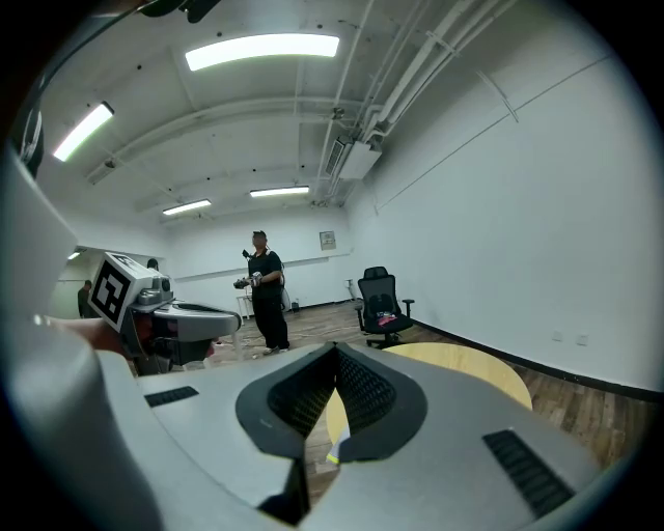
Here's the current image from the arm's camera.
- Quick one: depth of the spot at pixel (x=215, y=213) (cm)?
- Estimated at 386 cm.
- How far do you reckon the table @ (x=467, y=364) is from the spot at pixel (x=272, y=232) (cm)?
- They're about 467 cm apart.
- What is the distance between the spot at pixel (x=374, y=203) and the spot at pixel (x=465, y=224), measured point to point (cm)?
- About 200 cm apart.
- Estimate the distance from the camera to the table @ (x=467, y=364). Give it in cm.
- About 39 cm from the camera.
